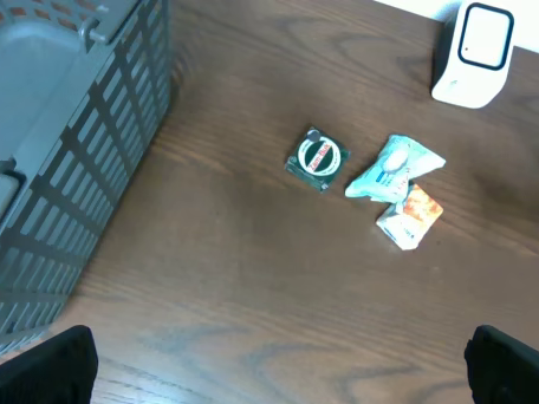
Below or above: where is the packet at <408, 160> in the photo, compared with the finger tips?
above
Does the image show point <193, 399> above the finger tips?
no
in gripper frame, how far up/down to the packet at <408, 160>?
3.3 inches down
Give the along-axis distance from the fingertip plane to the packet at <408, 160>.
15.9 inches
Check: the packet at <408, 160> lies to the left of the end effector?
no
